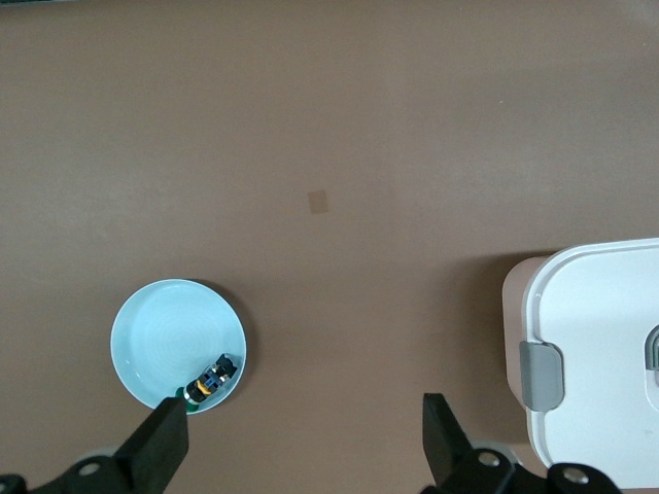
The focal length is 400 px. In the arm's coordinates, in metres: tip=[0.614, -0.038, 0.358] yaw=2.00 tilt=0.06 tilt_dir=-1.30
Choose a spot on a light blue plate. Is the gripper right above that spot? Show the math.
Light blue plate: at (175, 324)
Going straight down, the gripper lands at: (341, 276)
Offset right in the picture ≈ -0.226 m
Offset up in the picture ≈ -0.061 m
Picture right, in the arm's axes = (cos(yaw), sin(yaw)) = (cos(2.00), sin(2.00)) = (-0.416, 0.909)
Picture up, in the arm's axes = (-sin(yaw), cos(yaw)) = (-0.909, -0.416)
Move = offset right * picture right + offset up * picture up = -0.226 * (-0.416, 0.909) + (-0.061) * (-0.909, -0.416) = (0.149, -0.180) m
Target = tip + move = (0.614, -0.038) + (0.149, -0.180) = (0.763, -0.218) m
Length of the move = sqrt(0.149^2 + (-0.180)^2) = 0.234 m
Lined up (within 0.02 m)? 0.234 >= 0.02, so no
